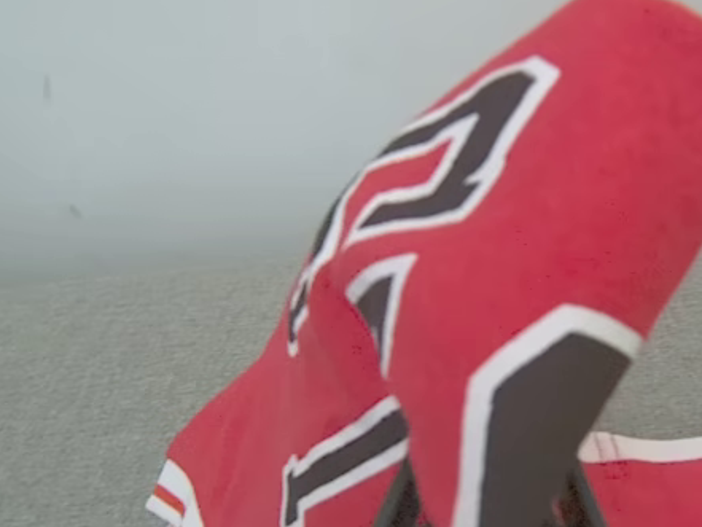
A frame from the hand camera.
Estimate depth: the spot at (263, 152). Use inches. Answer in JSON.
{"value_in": 19.9}
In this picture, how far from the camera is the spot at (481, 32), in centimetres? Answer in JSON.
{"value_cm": 42.9}
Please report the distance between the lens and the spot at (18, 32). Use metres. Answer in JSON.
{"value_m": 0.459}
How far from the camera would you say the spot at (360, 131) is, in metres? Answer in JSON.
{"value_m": 0.485}
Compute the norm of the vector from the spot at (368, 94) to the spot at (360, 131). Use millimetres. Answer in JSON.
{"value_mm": 27}
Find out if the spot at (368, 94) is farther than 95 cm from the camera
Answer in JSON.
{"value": false}
